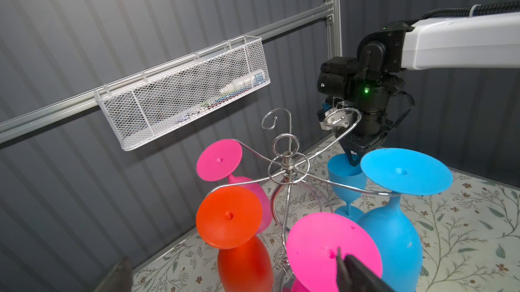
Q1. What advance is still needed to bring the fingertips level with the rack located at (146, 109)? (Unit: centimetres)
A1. 35.5 centimetres.

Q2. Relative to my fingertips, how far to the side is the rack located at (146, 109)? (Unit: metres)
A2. 0.176 metres to the left.

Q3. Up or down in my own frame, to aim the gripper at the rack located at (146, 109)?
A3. Down.

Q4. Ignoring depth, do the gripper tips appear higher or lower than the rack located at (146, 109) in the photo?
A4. Lower.

